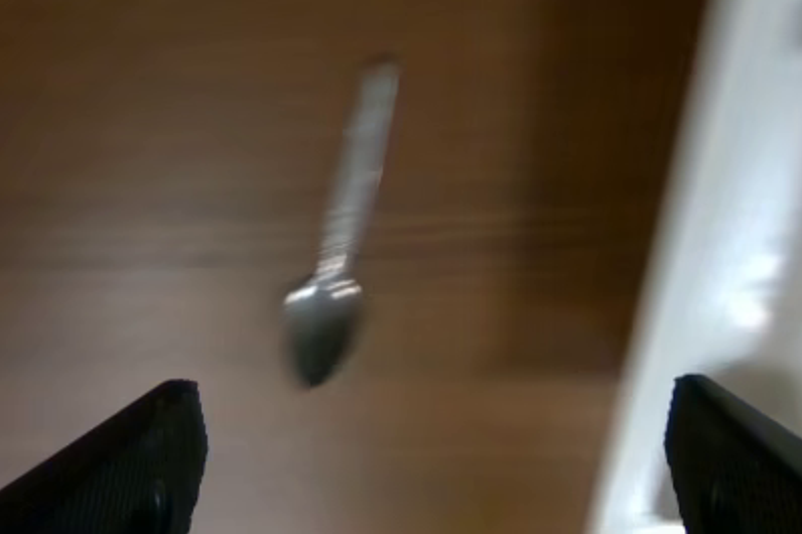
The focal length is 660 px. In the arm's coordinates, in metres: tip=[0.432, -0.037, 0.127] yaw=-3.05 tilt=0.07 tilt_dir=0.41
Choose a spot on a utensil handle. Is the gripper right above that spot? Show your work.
Utensil handle: at (373, 111)
Where the gripper would land: (469, 95)
Gap right in the image ≈ -0.032 m
Gap up in the image ≈ -0.006 m
Image right, in the arm's axes = (cos(yaw), sin(yaw)) = (cos(-3.05), sin(-3.05)) = (-0.996, -0.091)
Image up, in the arm's axes = (-sin(yaw), cos(yaw)) = (0.091, -0.996)
Move = gap right · image right + gap up · image up = -0.032 · (-0.996, -0.091) + (-0.006) · (0.091, -0.996) = (0.031, 0.009) m
New position = tip + move = (0.432, -0.037) + (0.031, 0.009) = (0.463, -0.028) m
Length of the move = √(0.031² + 0.009²) = 0.032 m
Lined up (within 0.02 m)? 0.032 ≥ 0.02, so no
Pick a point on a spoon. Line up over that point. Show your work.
Spoon: at (321, 307)
Where the gripper would land: (469, 95)
Gap right in the image ≈ -0.057 m
Gap up in the image ≈ -0.091 m
Image right, in the arm's axes = (cos(yaw), sin(yaw)) = (cos(-3.05), sin(-3.05)) = (-0.996, -0.091)
Image up, in the arm's axes = (-sin(yaw), cos(yaw)) = (0.091, -0.996)
Move = gap right · image right + gap up · image up = -0.057 · (-0.996, -0.091) + (-0.091) · (0.091, -0.996) = (0.048, 0.096) m
New position = tip + move = (0.432, -0.037) + (0.048, 0.096) = (0.480, 0.059) m
Length of the move = √(0.048² + 0.096²) = 0.107 m
Lined up to begin with (within 0.02 m)? 0.107 ≥ 0.02, so no
